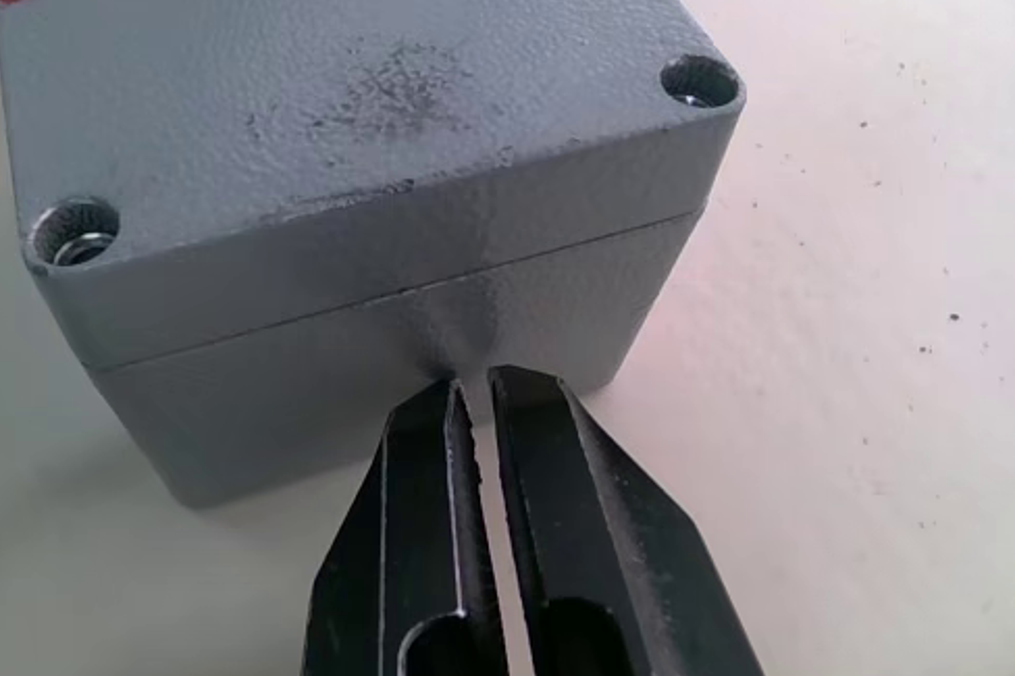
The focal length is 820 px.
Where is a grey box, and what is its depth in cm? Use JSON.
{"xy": [365, 132], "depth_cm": 7.2}
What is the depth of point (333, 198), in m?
0.068
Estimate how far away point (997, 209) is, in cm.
14.5
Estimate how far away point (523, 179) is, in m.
0.073
